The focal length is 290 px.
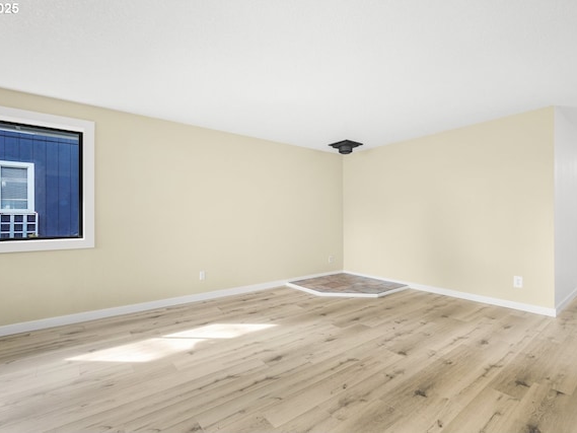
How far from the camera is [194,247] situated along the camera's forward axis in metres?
4.11

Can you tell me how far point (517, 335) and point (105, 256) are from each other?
4509 mm

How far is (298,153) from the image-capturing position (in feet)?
17.3

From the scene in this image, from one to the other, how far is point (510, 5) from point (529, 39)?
1.61 feet

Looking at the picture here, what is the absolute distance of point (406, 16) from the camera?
186cm

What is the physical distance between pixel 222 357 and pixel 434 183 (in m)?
3.86

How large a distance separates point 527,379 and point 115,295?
4080 millimetres

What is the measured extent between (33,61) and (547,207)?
535 cm

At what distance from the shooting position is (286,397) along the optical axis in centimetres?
190

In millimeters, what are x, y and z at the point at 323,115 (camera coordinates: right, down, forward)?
(453, -1287, 3677)

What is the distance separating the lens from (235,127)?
13.8ft

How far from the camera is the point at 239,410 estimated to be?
1.78 m

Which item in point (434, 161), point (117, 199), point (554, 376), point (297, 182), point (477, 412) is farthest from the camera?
point (297, 182)

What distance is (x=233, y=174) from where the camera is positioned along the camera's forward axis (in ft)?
14.7

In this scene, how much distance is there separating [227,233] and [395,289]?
9.00 ft

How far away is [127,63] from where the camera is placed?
8.17 feet

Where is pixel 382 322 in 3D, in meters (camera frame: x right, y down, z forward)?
(1.05, 1.18, 3.20)

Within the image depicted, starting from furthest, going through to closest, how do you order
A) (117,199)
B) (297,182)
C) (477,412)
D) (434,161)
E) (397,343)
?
1. (297,182)
2. (434,161)
3. (117,199)
4. (397,343)
5. (477,412)

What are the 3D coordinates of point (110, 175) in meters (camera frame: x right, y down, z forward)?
(-2.11, -0.48, 3.51)

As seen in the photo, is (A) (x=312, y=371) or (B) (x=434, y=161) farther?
(B) (x=434, y=161)

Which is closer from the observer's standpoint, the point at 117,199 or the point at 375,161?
the point at 117,199

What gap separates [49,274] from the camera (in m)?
3.18
